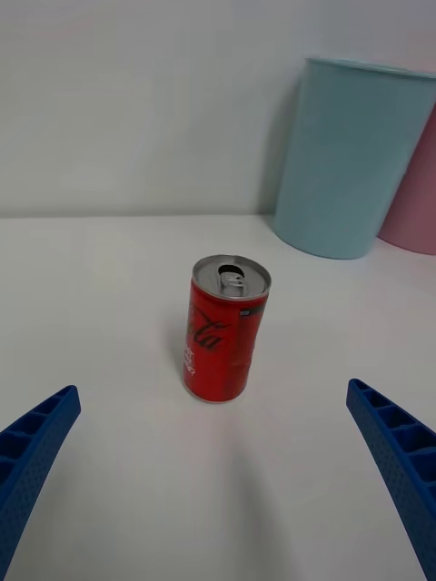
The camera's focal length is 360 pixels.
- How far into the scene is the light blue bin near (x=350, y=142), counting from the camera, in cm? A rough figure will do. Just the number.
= 41
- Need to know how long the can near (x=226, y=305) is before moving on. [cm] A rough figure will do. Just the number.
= 11
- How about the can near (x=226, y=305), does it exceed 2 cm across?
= yes
